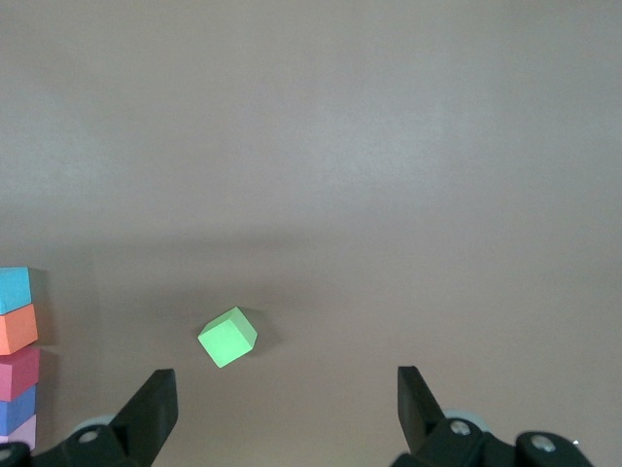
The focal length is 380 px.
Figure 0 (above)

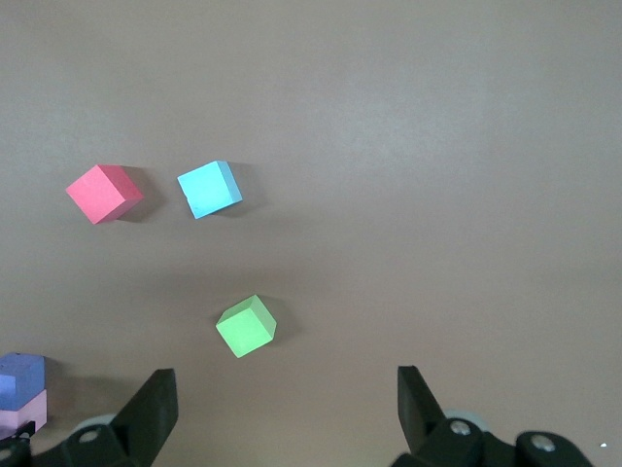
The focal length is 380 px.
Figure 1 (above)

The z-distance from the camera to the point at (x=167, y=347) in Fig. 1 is 23.8 inches.
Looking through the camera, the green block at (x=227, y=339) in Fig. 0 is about 22.0 inches away.
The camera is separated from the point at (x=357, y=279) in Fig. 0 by 24.0 inches.
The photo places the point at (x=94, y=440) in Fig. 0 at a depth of 4.0 inches.
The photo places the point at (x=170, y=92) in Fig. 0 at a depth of 22.6 inches.
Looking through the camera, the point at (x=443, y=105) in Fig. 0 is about 22.6 inches away.
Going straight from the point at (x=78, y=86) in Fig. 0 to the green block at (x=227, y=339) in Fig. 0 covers 17.7 inches.
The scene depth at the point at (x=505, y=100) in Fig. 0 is 22.6 inches.
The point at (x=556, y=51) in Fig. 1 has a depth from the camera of 20.4 inches.
